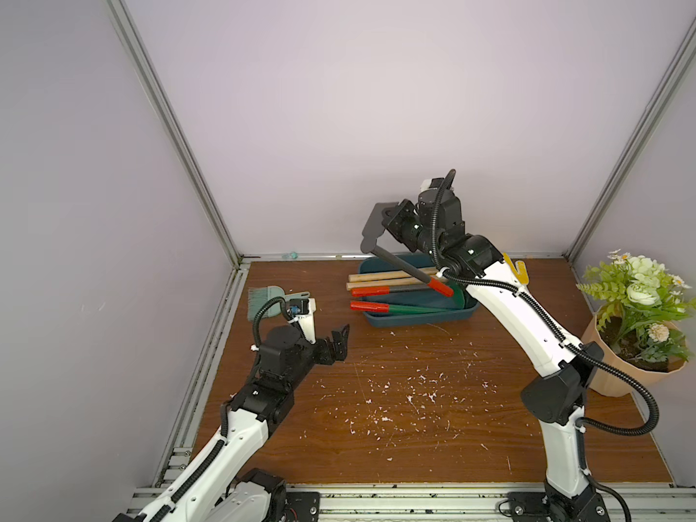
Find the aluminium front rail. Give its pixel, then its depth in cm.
(385, 519), 74.3 cm
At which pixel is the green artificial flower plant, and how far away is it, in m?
(640, 305), 0.733 m
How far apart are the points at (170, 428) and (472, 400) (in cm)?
79.2
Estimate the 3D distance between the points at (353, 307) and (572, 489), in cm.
63.1
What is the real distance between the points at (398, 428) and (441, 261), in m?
0.490
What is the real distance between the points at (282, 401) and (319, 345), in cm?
14.4
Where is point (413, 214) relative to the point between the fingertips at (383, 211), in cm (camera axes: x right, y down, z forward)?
5.7, 2.5, -8.6
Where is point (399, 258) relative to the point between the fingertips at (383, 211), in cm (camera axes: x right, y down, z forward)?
3.8, 9.6, 7.0
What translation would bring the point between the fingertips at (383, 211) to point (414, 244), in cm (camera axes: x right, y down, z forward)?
5.7, 8.6, -10.9
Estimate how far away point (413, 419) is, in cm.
87.9
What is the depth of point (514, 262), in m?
1.221
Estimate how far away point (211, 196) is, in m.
1.071
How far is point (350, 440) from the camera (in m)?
0.852
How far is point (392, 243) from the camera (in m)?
0.722
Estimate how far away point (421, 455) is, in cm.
81.9
